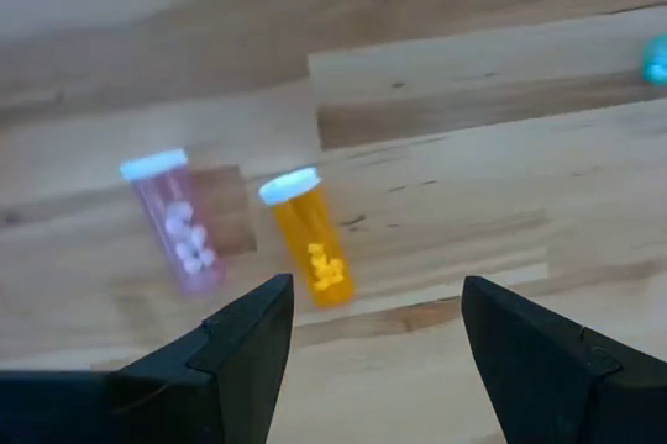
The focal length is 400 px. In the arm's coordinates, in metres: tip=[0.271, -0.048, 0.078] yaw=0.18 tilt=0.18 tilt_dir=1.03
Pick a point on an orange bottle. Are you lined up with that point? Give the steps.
Orange bottle: at (310, 237)
Going straight down, the gripper lands at: (345, 221)
Error right in the picture ≈ -0.018 m
Error up in the picture ≈ -0.005 m
Picture right, in the arm's axes = (cos(yaw), sin(yaw)) = (cos(0.18), sin(0.18)) = (0.984, 0.179)
Picture up, in the arm's axes = (-sin(yaw), cos(yaw)) = (-0.179, 0.984)
Move = error right * picture right + error up * picture up = -0.018 * (0.984, 0.179) + (-0.005) * (-0.179, 0.984) = (-0.017, -0.008) m
Goal = tip + move = (0.271, -0.048) + (-0.017, -0.008) = (0.254, -0.056) m
Length of the move = sqrt((-0.017)^2 + (-0.008)^2) = 0.019 m
Lined up (within 0.02 m)? 0.019 < 0.02, so yes
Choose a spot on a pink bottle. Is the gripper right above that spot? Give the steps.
Pink bottle: at (177, 227)
Going straight down, the gripper lands at: (345, 221)
Error right in the picture ≈ -0.082 m
Error up in the picture ≈ 0.002 m
Picture right, in the arm's axes = (cos(yaw), sin(yaw)) = (cos(0.18), sin(0.18)) = (0.984, 0.179)
Picture up, in the arm's axes = (-sin(yaw), cos(yaw)) = (-0.179, 0.984)
Move = error right * picture right + error up * picture up = -0.082 * (0.984, 0.179) + 0.002 * (-0.179, 0.984) = (-0.081, -0.013) m
Goal = tip + move = (0.271, -0.048) + (-0.081, -0.013) = (0.190, -0.061) m
Length of the move = sqrt((-0.081)^2 + (-0.013)^2) = 0.082 m
Lined up (within 0.02 m)? 0.082 >= 0.02, so no
